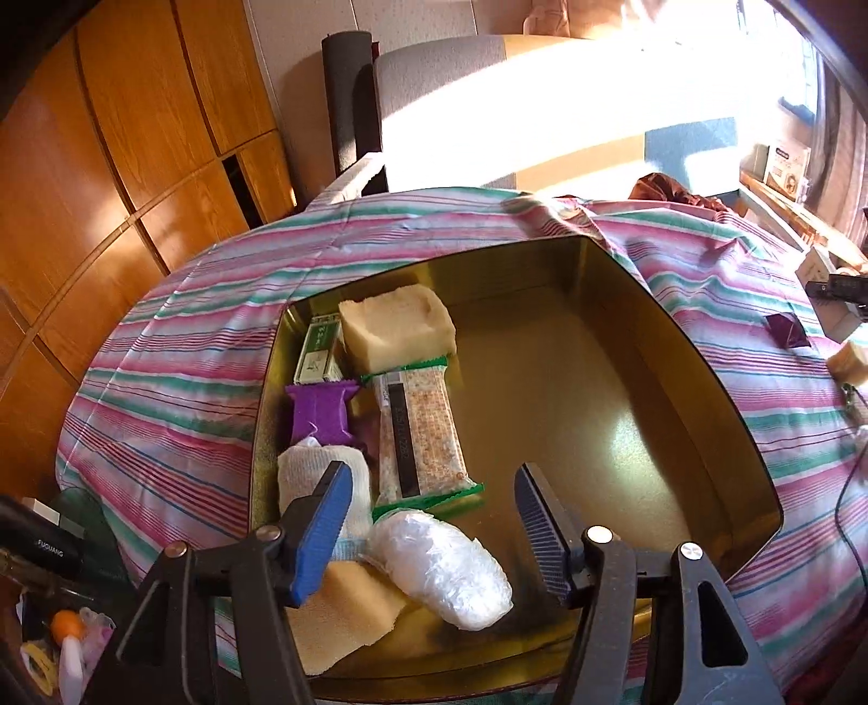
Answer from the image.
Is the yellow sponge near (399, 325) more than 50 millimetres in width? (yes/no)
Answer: Yes
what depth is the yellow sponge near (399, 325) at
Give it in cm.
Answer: 23.3 centimetres
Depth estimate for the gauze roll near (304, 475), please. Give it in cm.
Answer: 16.6 centimetres
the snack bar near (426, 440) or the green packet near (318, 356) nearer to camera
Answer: The snack bar
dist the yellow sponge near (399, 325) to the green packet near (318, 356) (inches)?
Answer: 2.7 inches
